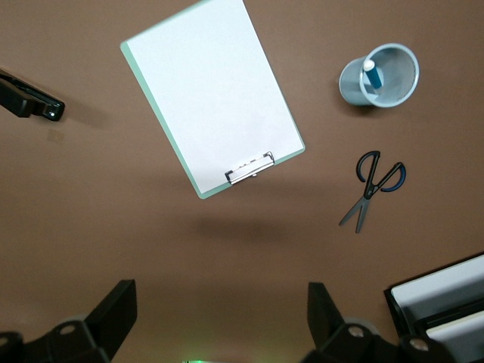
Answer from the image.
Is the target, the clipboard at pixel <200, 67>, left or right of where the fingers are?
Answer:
left
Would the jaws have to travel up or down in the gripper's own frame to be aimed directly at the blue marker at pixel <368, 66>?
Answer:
up
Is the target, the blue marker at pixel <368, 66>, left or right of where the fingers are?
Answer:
right
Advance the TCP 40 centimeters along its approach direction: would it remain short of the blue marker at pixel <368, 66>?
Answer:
no
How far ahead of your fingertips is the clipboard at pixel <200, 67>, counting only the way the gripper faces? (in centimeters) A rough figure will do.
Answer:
38 centimeters
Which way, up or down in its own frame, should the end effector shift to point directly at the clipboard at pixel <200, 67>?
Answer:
up
